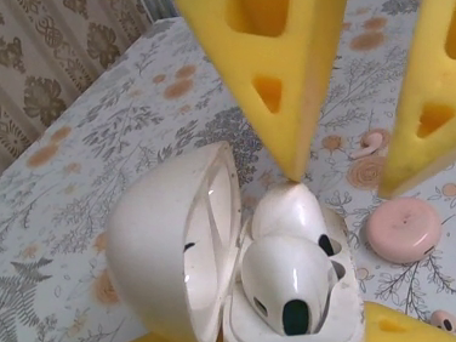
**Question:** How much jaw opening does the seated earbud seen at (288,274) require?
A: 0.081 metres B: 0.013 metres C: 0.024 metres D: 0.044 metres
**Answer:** B

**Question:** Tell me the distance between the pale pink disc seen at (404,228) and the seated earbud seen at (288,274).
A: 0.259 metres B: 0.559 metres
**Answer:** A

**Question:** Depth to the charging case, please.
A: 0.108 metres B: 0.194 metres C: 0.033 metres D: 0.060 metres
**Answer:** D

